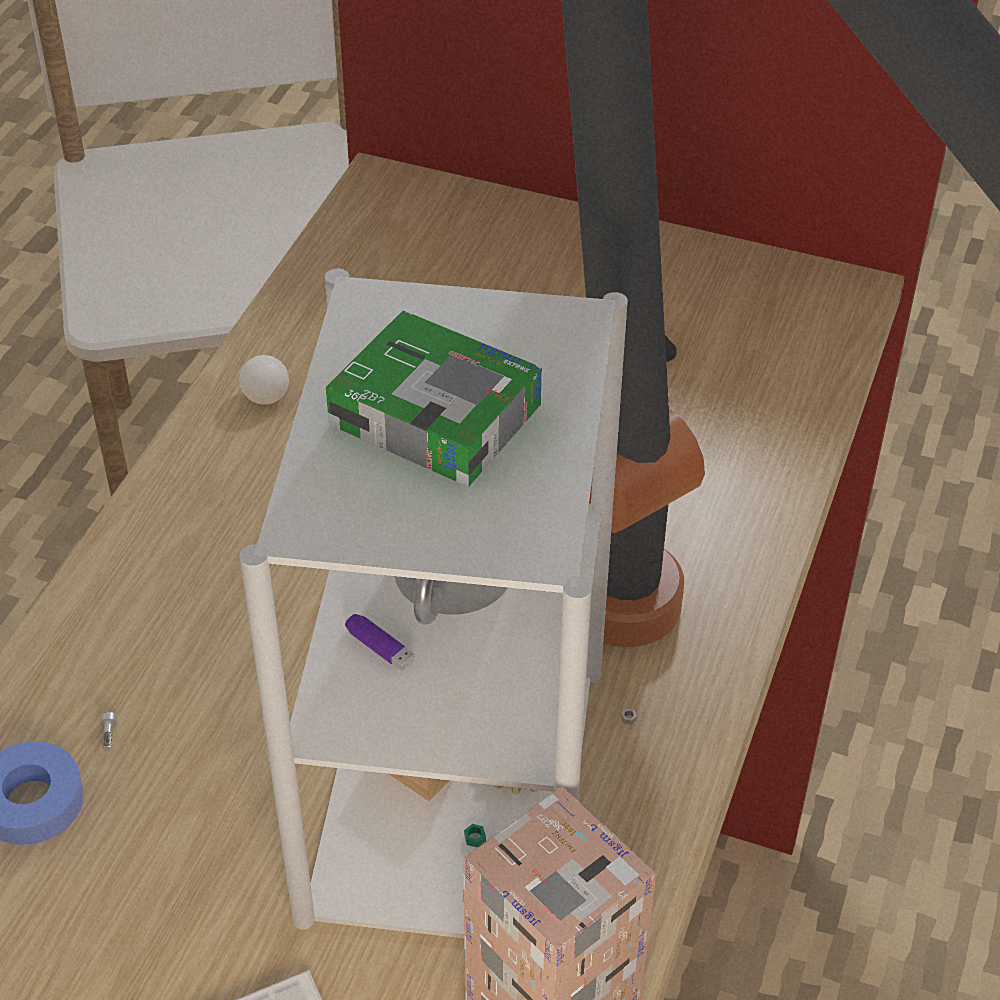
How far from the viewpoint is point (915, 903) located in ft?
7.32

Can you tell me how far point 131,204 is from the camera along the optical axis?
2.43 metres

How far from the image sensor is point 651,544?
1272 millimetres

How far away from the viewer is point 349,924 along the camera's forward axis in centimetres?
116.6

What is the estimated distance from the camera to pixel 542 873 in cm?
97.4

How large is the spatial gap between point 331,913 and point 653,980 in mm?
207

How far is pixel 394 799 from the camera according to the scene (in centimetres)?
122.6

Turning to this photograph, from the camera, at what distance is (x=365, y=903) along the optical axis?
117.1 centimetres

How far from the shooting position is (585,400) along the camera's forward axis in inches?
39.30

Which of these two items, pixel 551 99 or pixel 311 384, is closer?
pixel 311 384

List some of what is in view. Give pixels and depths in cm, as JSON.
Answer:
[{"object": "ball", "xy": [264, 379], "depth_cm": 147.1}]

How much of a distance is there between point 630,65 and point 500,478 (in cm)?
26.2

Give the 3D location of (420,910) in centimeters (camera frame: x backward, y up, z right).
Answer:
(-116.8, -26.1, -5.1)

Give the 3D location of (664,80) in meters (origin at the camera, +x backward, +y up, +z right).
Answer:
(-1.566, 0.358, 0.140)

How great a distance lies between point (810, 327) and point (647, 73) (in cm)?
55.0

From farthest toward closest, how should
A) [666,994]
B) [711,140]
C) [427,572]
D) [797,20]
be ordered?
1. [666,994]
2. [711,140]
3. [797,20]
4. [427,572]

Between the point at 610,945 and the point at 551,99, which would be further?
the point at 551,99

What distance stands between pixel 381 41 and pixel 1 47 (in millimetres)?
2115
